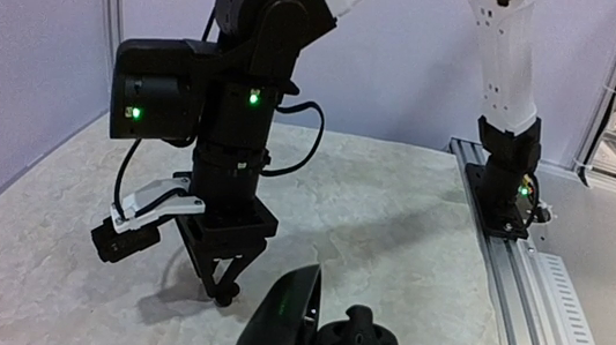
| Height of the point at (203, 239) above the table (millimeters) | 97 |
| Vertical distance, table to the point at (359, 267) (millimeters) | 0 |
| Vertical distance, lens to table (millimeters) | 293 |
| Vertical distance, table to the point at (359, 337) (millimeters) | 216 |
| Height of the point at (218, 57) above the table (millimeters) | 229 |
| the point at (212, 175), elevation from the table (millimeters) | 137 |
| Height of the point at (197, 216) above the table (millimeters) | 108 |
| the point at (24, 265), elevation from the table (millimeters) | 0 |
